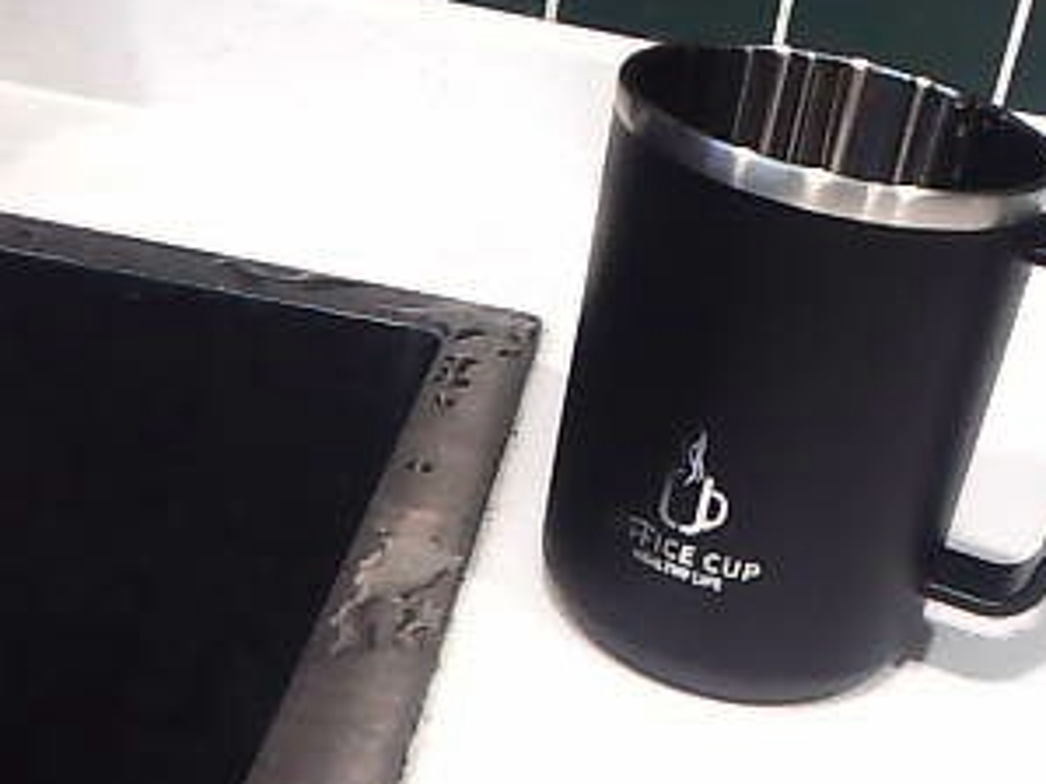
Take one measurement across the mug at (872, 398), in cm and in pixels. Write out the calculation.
True size ≈ 12.4 cm
Opposite edges: (823, 693), (925, 82)
Apparent size = √((925 − 823)² + (693 − 82)²) = 619 px
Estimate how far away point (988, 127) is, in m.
0.314
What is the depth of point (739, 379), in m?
0.280
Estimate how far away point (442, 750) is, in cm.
28.6
